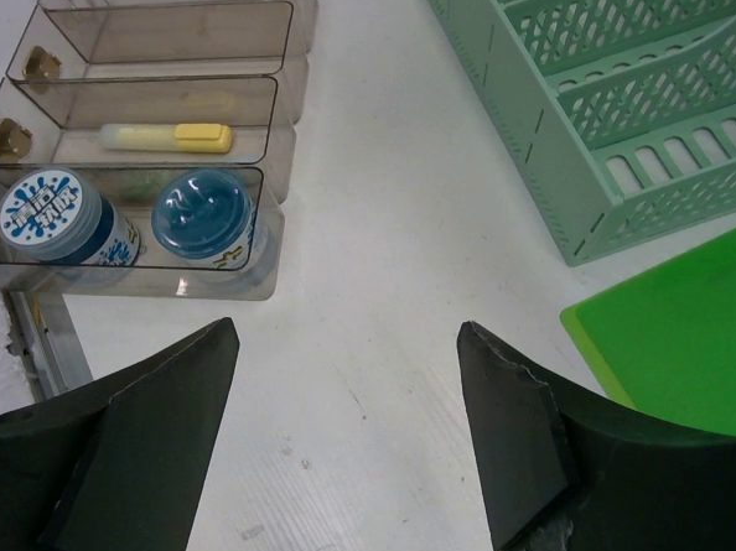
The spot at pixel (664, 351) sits 316 millimetres from the camera.
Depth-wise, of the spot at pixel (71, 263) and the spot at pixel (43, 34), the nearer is the spot at pixel (71, 263).
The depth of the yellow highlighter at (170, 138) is 406 millimetres.
